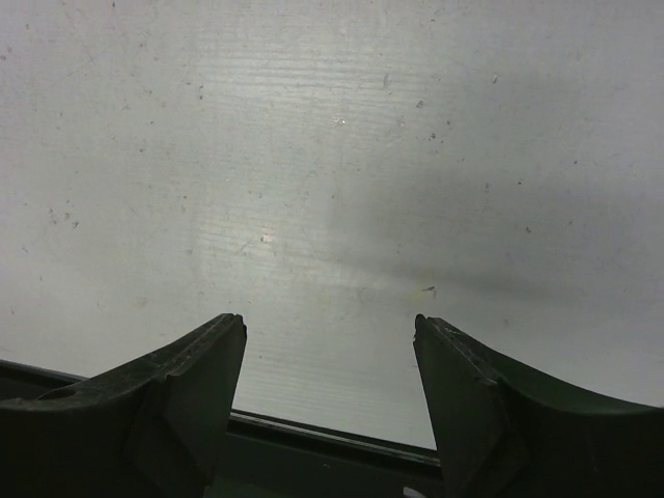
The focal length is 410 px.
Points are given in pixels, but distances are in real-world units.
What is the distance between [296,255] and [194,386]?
0.150 meters

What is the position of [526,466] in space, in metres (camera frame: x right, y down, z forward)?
(0.031, 0.034, 0.063)

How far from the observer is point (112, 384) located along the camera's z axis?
77mm

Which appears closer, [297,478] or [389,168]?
[389,168]

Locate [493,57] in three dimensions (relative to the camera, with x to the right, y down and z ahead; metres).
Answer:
(0.081, -0.094, 0.200)

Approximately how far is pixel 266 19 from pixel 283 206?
10.0 centimetres

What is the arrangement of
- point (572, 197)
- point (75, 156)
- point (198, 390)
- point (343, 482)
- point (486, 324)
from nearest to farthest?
point (198, 390), point (572, 197), point (486, 324), point (75, 156), point (343, 482)

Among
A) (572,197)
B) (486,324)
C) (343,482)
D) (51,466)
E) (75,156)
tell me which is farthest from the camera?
(343,482)

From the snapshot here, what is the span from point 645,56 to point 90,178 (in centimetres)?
30.9

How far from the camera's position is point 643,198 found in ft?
0.663

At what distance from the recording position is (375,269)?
23.6cm

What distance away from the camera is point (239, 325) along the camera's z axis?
0.455ft

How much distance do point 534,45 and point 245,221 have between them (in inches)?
6.98

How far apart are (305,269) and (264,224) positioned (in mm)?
36

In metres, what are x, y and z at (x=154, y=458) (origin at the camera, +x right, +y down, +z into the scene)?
(-0.032, 0.039, 0.075)

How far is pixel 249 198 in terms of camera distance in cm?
23.9

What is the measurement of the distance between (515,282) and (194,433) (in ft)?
0.612

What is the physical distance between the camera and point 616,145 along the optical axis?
0.653 feet

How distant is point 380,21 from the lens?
205mm

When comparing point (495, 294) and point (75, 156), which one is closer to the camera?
point (495, 294)

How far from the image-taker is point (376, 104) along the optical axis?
215 millimetres

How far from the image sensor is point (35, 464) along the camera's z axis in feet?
0.164

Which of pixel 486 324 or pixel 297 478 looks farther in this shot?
pixel 297 478
